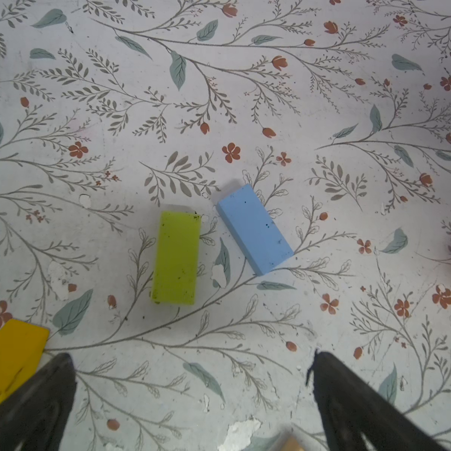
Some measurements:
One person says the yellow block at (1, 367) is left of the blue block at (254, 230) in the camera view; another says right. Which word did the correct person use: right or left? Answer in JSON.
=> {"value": "left"}
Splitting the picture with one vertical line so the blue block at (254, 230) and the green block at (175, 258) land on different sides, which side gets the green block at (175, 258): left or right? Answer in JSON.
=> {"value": "left"}
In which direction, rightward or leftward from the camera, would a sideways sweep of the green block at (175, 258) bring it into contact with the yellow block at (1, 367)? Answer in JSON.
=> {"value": "leftward"}
